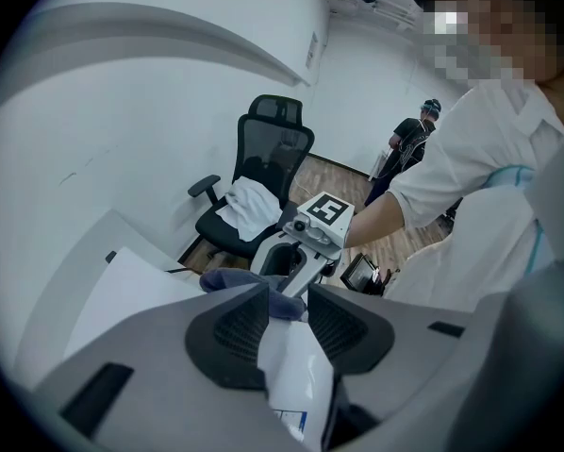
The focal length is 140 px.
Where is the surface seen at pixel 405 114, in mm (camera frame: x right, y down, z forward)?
(2287, -2060, 1685)

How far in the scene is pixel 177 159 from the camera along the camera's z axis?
26.57 inches

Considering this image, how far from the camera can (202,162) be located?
0.872m

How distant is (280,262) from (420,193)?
0.304 metres

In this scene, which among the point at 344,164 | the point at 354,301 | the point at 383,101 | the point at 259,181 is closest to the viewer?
the point at 354,301

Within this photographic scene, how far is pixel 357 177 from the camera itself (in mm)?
2691

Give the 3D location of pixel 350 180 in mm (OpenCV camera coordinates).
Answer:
(1331, -878, 2526)

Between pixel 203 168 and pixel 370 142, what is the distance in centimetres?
297.6

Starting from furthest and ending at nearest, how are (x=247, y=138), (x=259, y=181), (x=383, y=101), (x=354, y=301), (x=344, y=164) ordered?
(x=344, y=164) > (x=383, y=101) > (x=259, y=181) > (x=247, y=138) > (x=354, y=301)

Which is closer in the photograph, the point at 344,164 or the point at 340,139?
the point at 340,139

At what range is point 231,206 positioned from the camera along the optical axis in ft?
2.957

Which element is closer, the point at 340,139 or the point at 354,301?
the point at 354,301

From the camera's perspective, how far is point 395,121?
1837mm

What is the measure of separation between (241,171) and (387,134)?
290.9 centimetres

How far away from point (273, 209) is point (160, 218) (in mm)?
715

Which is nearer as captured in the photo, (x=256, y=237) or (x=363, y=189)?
(x=256, y=237)

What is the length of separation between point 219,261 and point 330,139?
2.922 m

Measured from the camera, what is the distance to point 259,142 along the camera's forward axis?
0.841 meters

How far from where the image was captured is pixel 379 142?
222.7 cm

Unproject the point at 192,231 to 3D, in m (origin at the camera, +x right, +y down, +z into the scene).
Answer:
(-0.721, 0.051, 1.058)

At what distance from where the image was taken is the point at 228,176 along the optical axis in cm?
123.6

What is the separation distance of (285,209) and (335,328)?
2.598 feet

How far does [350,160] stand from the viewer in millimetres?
2695
